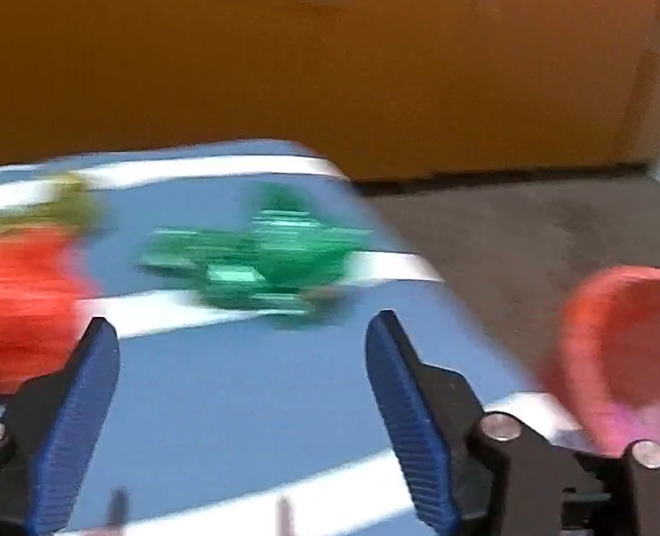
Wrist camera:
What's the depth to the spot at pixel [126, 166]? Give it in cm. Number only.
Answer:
37.3
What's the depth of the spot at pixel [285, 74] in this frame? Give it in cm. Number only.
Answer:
103.6
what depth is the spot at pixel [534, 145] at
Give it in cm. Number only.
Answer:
143.6
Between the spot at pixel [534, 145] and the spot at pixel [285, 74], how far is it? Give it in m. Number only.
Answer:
0.797
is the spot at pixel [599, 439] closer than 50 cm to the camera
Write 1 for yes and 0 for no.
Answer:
1
